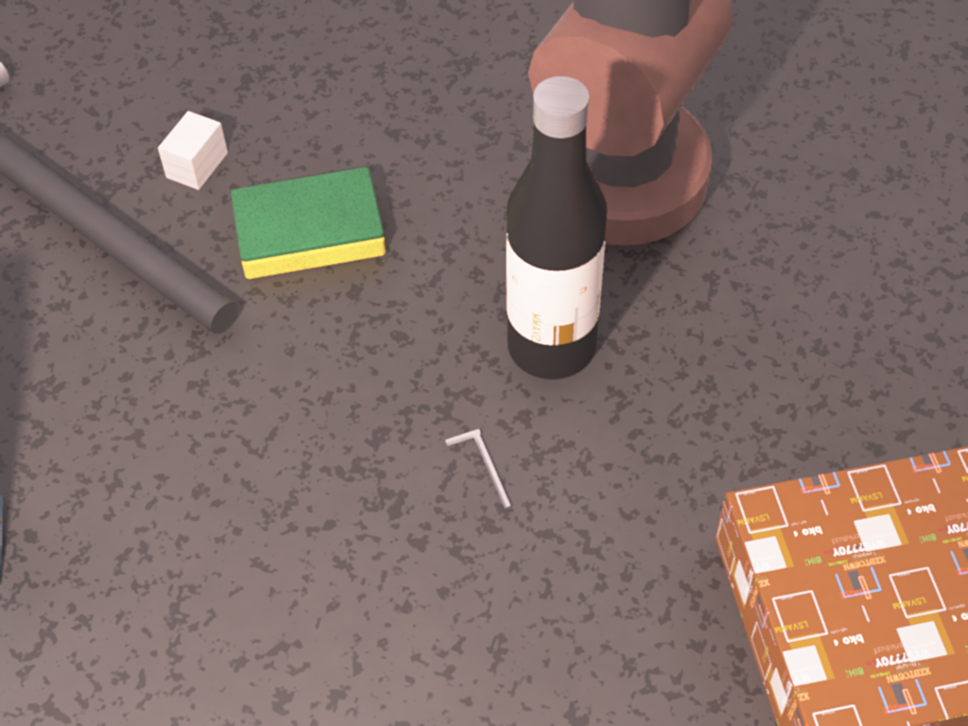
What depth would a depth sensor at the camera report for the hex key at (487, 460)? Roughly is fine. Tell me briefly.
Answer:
About 930 mm from the camera.
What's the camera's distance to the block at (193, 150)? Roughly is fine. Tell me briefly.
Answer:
Estimated at 1048 mm.
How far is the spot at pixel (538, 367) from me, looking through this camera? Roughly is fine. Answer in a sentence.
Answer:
It's 961 mm away.
